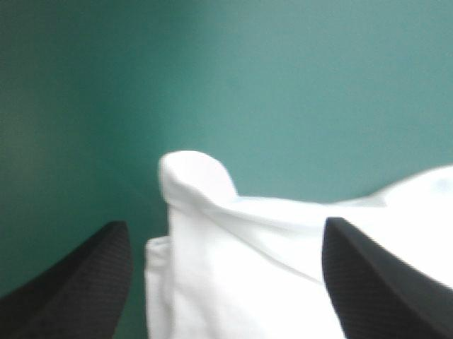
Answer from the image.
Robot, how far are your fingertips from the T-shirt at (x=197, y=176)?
approximately 134 mm

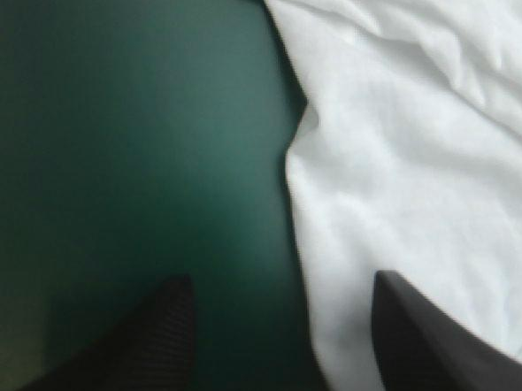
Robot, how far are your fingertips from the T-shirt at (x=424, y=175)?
approximately 62 mm

